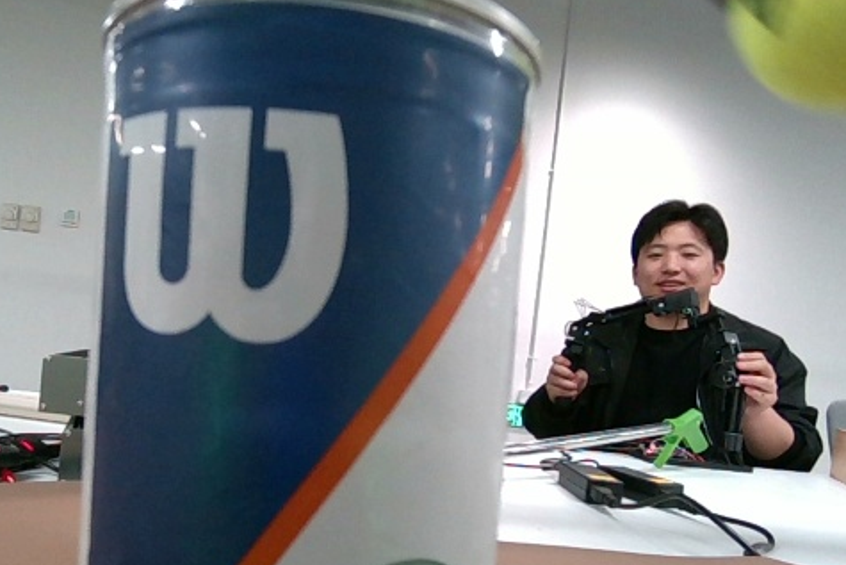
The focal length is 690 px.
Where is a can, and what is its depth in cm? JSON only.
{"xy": [300, 371], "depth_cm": 9.1}
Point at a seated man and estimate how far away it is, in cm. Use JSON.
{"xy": [659, 362], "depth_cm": 139.9}
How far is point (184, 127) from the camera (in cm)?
9.3
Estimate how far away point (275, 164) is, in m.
0.089
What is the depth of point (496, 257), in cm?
10.2
